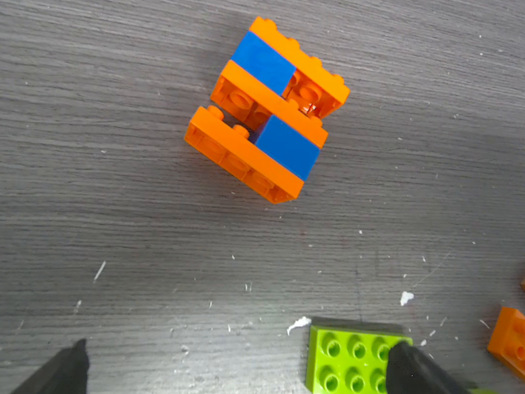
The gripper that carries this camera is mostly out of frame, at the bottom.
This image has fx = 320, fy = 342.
distance, fingertips to the blue brick @ (257, 57)	133 mm
the green two-by-four brick @ (347, 354) horizontal side vs hand	right
sensor-to-green two-by-four brick @ (347, 354) distance	181 mm
